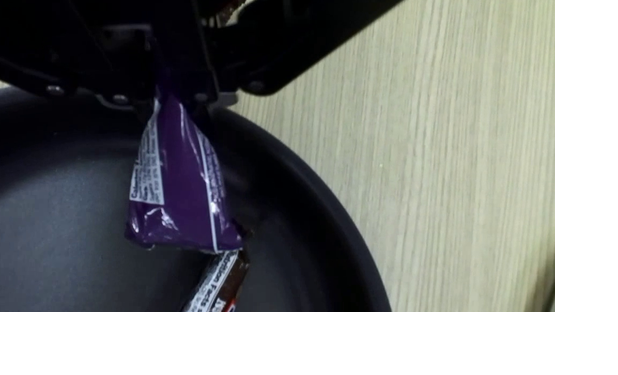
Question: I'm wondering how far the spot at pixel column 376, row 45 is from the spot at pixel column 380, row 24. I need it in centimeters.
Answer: 1.6 centimeters

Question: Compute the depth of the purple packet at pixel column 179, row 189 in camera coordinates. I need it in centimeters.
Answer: 13.9 centimeters

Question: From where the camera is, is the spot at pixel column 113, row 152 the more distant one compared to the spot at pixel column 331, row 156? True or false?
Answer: False

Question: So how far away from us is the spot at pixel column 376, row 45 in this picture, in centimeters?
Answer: 27.5 centimeters

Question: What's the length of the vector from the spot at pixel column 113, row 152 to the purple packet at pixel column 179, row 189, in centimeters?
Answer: 10.3 centimeters

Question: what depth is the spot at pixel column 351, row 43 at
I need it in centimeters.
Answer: 27.1 centimeters

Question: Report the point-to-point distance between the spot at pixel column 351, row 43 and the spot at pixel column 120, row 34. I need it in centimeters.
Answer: 19.6 centimeters

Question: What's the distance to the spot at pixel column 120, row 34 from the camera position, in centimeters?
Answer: 10.6 centimeters

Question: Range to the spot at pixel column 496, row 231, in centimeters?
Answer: 27.8 centimeters

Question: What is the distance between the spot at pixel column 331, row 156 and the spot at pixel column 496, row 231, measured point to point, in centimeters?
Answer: 12.7 centimeters

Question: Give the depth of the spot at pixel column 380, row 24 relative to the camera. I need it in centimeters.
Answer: 27.8 centimeters

